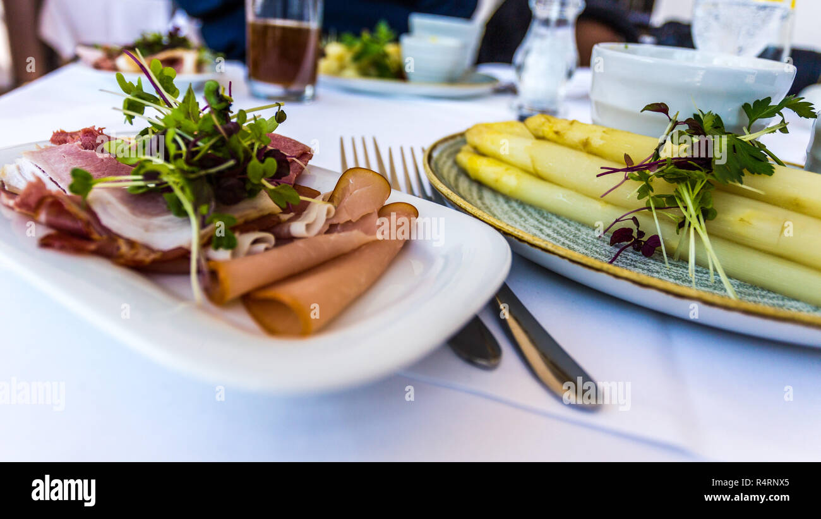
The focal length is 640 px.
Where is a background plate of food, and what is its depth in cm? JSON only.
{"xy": [401, 65], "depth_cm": 86.8}
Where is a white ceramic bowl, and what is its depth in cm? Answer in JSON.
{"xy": [679, 85], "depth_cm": 40.1}
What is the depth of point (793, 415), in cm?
26.7
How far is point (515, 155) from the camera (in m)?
0.433
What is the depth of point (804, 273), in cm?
31.4
